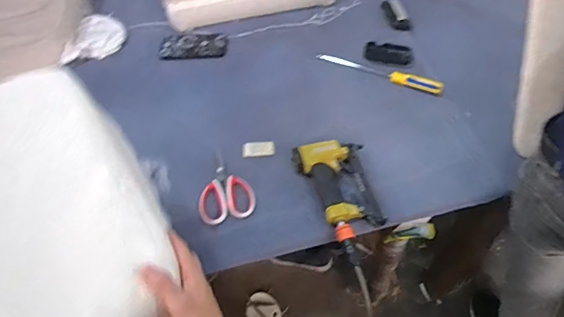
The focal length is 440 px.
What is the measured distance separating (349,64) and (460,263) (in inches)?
33.46

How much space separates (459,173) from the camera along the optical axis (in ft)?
2.935

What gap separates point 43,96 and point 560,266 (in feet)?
3.207

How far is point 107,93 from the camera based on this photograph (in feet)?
3.425

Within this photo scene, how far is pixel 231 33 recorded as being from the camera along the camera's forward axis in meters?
1.144

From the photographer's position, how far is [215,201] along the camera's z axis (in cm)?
84.4

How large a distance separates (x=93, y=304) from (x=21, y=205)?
0.591 ft

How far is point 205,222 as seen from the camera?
32.10 inches

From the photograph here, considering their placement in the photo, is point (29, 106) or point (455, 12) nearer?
point (29, 106)

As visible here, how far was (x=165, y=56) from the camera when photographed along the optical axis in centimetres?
110.5

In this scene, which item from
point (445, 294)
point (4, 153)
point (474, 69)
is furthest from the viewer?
point (445, 294)

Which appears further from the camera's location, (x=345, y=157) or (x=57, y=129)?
(x=345, y=157)

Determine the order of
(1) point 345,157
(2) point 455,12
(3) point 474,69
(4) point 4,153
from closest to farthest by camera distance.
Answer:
(4) point 4,153 → (1) point 345,157 → (3) point 474,69 → (2) point 455,12

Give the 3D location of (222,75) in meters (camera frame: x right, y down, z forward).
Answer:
(-0.139, -0.195, 1.050)

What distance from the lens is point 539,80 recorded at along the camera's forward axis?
71.3cm

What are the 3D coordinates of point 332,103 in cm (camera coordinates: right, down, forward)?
(11.4, -12.5, 99.2)

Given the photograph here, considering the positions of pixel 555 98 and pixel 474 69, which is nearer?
pixel 555 98

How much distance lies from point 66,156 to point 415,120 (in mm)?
707

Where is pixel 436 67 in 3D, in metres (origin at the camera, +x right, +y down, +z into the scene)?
(0.374, -0.220, 1.047)

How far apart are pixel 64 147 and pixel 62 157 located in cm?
1.4

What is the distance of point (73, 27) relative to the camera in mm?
1143

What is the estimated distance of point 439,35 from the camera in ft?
3.671

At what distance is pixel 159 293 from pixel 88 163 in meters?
0.216
